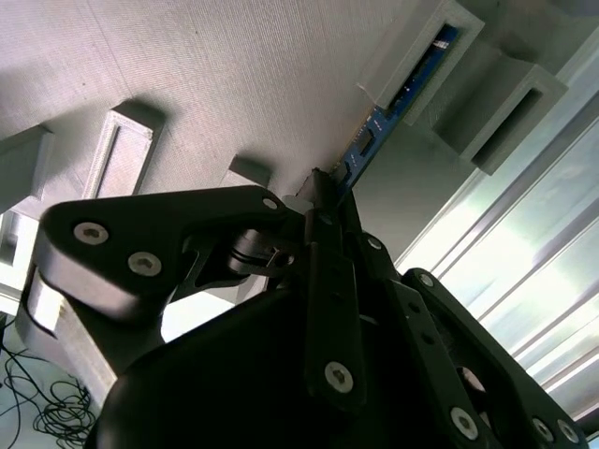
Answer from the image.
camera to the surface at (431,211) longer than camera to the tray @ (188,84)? yes
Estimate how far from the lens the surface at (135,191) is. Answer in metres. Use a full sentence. The surface at (135,191) lies at roughly 0.156 metres from the camera.
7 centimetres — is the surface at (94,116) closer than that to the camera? no
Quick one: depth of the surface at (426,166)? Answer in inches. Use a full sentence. The camera sees the surface at (426,166) at a depth of 6.1 inches.
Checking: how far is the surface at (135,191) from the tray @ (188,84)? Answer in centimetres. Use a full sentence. The distance separating the surface at (135,191) and the tray @ (188,84) is roughly 5.1 centimetres.
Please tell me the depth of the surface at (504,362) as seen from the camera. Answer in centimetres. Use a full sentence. The z-distance from the camera to the surface at (504,362) is 9.4 centimetres.
